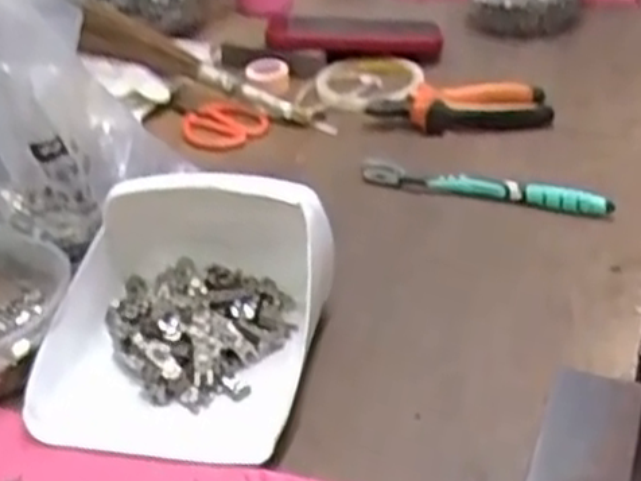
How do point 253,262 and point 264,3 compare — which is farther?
point 264,3

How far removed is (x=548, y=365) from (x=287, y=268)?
0.17m

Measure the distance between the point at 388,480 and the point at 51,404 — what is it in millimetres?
191

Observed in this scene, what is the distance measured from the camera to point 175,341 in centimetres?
57.6

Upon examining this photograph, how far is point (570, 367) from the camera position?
566 mm

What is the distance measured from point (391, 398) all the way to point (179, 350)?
0.12 m

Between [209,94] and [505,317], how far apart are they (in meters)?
0.37

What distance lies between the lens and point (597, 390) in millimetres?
542

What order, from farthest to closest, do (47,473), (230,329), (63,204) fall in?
(63,204) > (230,329) > (47,473)

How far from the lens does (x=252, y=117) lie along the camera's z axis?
33.40 inches

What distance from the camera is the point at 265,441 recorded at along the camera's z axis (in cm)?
51.6

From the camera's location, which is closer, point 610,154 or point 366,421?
point 366,421

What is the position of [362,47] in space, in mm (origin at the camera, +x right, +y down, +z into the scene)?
(40, -183, 935)

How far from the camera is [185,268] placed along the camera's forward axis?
63.9 cm

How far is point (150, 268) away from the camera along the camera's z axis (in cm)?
66.2

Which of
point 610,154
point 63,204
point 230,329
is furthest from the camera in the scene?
point 610,154

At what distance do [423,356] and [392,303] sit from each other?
0.05 metres

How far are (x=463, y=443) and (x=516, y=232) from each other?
0.21 metres

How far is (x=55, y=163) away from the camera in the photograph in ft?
2.04

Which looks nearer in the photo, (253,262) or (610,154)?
(253,262)

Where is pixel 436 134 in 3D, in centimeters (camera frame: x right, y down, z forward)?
(9.7, -8.8, 81.5)

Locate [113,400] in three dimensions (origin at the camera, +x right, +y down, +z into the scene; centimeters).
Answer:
(-11.7, 9.1, 55.6)

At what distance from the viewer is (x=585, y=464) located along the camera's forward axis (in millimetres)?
503
